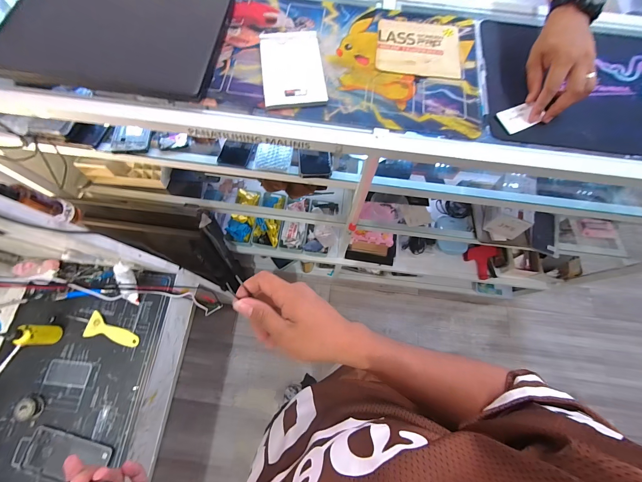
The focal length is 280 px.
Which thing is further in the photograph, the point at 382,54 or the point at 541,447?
the point at 382,54

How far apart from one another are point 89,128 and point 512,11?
974 millimetres

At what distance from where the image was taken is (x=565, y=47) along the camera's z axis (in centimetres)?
41.0

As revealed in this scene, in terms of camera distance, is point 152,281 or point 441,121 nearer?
point 441,121

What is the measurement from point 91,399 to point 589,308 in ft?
6.709

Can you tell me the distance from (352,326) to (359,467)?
0.482 feet

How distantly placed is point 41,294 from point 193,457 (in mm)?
971

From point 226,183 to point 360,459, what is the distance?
48.84 inches

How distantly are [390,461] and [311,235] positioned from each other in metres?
0.983

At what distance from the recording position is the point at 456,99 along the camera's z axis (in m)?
0.482

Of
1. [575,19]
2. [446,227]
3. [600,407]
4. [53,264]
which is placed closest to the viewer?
[575,19]

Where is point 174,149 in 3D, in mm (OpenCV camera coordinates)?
(-364, -228, 687)

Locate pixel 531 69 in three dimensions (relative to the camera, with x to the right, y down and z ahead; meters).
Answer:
(0.352, -0.288, 0.464)

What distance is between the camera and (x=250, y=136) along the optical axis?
1.536 feet

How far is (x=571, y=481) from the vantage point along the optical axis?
14.6cm

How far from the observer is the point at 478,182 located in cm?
95.1

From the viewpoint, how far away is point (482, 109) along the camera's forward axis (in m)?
0.473

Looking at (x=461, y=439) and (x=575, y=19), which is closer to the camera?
(x=461, y=439)

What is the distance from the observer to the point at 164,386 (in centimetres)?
65.6

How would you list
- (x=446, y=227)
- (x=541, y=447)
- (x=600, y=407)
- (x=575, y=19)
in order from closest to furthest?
(x=541, y=447) < (x=575, y=19) < (x=446, y=227) < (x=600, y=407)

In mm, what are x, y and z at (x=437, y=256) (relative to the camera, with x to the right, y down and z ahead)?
(492, 68, 1175)

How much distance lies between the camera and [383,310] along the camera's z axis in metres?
1.404

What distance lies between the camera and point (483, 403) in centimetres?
30.8
